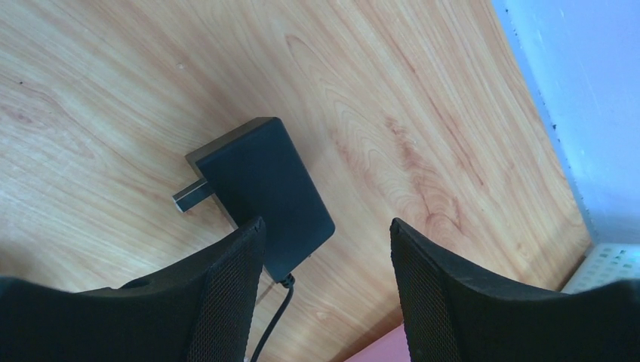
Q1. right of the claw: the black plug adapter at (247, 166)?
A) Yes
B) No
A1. B

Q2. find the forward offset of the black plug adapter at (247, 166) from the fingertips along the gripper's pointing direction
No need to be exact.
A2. 17 millimetres.

